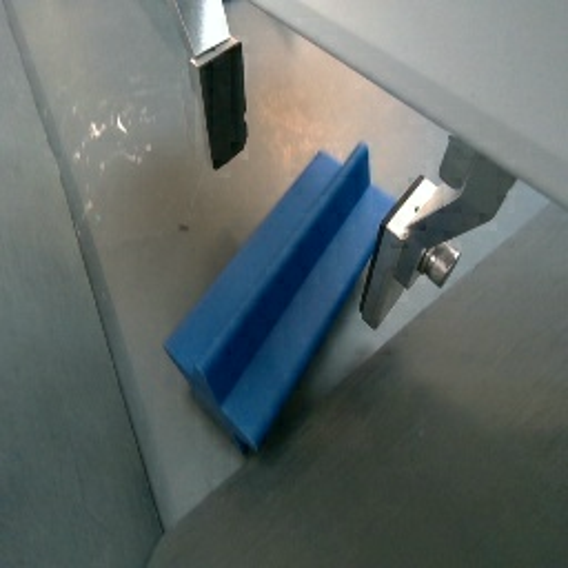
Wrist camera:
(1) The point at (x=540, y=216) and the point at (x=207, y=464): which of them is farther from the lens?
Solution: point at (x=540, y=216)
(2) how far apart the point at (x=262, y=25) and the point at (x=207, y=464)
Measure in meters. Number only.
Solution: 0.244
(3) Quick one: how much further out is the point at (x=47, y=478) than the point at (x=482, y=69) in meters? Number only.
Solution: 0.038
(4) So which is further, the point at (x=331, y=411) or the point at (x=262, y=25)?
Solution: point at (x=262, y=25)
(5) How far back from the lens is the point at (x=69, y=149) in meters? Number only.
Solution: 0.204
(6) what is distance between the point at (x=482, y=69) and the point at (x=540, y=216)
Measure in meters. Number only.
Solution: 0.155
